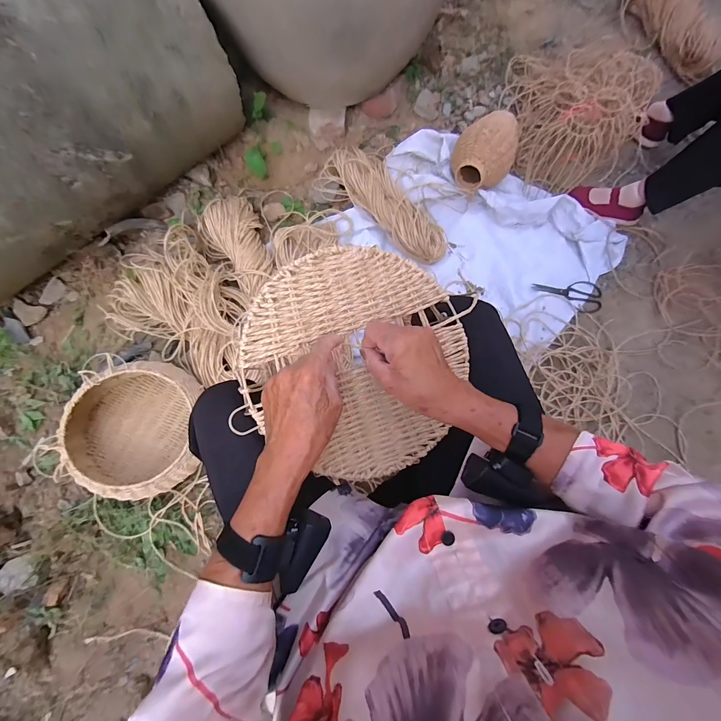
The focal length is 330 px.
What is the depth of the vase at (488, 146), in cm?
102.4
